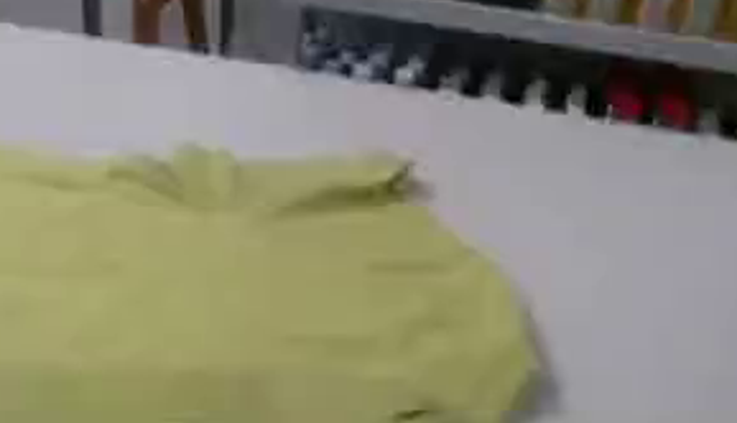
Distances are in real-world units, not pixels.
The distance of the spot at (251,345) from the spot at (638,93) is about 49.6 inches.
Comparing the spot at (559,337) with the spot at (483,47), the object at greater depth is the spot at (483,47).
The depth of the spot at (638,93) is 58.5 inches.
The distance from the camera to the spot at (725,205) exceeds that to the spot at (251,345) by 7.7 inches.
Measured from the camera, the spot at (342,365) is 13.8 inches away.
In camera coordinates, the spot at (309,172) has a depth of 20.9 inches.
